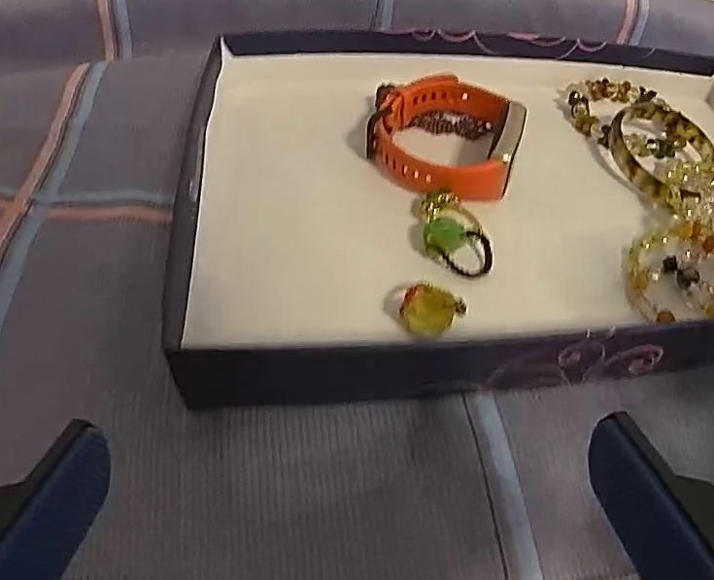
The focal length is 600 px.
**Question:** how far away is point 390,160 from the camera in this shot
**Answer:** About 9.2 in.

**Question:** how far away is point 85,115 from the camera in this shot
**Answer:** About 10.3 in.

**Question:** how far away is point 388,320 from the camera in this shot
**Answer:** About 7.7 in.

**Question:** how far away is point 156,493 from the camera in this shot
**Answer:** About 5.9 in.

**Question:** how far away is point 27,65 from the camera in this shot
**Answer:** About 12.6 in.

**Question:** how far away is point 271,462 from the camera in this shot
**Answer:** About 6.3 in.

